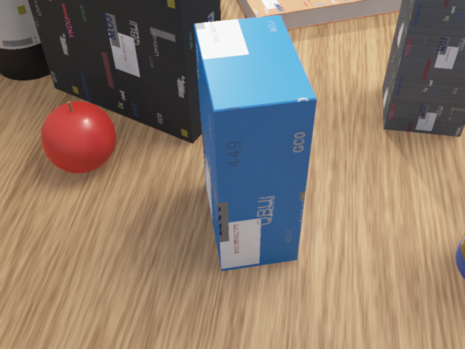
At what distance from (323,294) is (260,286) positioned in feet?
0.155

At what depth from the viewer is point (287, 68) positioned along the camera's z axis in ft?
1.102

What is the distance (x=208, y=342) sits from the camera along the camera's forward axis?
38.6cm

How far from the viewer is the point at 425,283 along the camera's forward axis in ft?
1.368

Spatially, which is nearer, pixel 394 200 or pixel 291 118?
pixel 291 118

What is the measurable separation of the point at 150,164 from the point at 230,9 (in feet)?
0.920

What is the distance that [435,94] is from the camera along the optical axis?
49.6 cm

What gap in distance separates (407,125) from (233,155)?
253 millimetres

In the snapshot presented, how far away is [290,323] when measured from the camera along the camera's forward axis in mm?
395

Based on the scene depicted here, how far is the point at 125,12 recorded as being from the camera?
456 mm

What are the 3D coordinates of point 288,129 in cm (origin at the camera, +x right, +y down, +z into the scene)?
(3.3, -2.7, 32.9)

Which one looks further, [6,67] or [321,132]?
[6,67]

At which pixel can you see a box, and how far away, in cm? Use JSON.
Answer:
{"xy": [254, 138], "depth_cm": 33.0}

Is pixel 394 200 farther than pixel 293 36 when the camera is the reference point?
No

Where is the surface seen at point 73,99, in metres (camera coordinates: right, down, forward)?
(-0.165, -0.078, 0.574)

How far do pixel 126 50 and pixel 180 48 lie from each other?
0.205 ft

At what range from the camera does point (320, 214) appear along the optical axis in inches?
18.27

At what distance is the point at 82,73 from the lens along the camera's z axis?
0.542 meters
